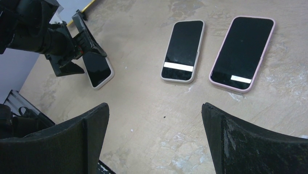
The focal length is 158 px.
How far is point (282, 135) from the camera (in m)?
0.073
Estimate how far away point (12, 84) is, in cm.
64.8
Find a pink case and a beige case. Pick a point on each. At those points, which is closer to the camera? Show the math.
Pink case: at (243, 52), depth ~ 28.8 cm
Beige case: at (182, 51), depth ~ 34.6 cm
Comparison: 28.8 < 34.6
Closer: pink case
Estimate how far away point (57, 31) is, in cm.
35.9
